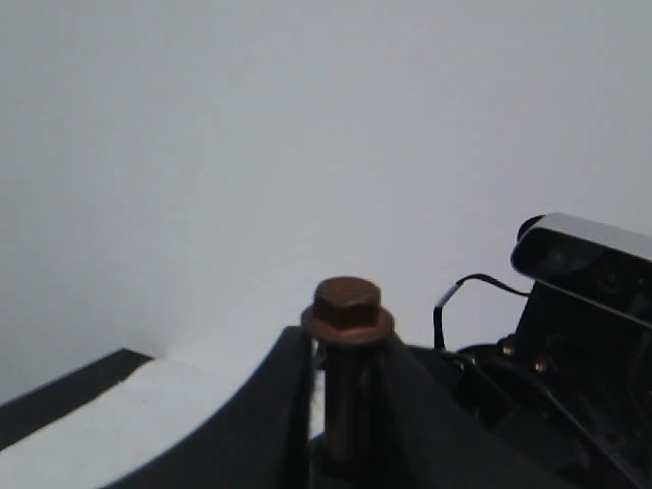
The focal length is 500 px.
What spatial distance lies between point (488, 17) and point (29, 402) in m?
0.649

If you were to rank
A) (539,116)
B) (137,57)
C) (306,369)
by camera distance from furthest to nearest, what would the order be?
1. (137,57)
2. (539,116)
3. (306,369)

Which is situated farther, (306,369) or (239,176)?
(239,176)

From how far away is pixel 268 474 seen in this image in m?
0.062

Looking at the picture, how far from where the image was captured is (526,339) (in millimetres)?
201

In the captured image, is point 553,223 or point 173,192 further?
point 173,192

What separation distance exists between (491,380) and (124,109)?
58.6 centimetres

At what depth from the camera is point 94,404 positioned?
610mm

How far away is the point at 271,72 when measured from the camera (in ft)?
1.843

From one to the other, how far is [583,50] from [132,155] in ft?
1.725

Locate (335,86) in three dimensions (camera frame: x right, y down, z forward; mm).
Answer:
(9, -148, 545)

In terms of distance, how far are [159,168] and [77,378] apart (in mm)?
289

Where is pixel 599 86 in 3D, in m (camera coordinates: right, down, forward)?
(0.254, -0.127, 0.474)

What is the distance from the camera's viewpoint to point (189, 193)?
0.643m

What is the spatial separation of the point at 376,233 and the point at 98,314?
442mm

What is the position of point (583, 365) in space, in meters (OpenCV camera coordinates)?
(0.098, 0.055, 0.195)

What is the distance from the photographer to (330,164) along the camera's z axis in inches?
22.50

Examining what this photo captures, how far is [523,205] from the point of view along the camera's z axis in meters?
0.521

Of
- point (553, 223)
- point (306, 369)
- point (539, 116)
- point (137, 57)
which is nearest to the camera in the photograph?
point (306, 369)

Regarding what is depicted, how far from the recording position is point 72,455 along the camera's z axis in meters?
0.524

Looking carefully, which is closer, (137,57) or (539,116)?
(539,116)

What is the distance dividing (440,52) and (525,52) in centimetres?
7.9

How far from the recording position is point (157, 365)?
721 mm
